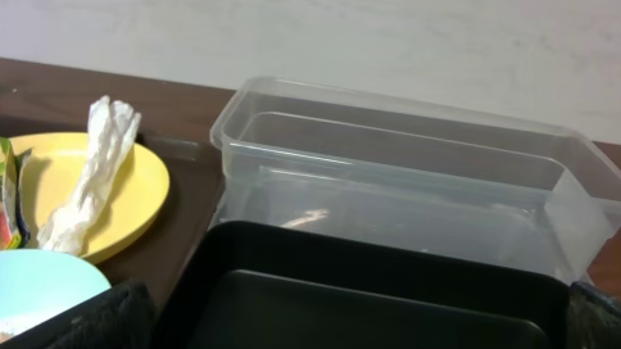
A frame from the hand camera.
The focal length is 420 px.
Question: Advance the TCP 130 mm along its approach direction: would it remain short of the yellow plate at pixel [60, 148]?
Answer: yes

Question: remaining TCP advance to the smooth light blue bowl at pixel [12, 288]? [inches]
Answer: about 4.4 in

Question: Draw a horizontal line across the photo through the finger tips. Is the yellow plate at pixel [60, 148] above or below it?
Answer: above

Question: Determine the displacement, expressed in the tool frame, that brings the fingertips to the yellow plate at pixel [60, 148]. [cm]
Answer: left by 27.5 cm, down by 7.5 cm, forward by 28.5 cm

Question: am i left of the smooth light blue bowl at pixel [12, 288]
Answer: no

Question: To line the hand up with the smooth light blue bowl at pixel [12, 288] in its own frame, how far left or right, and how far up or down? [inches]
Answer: left by 7.7 in, down by 3.6 in

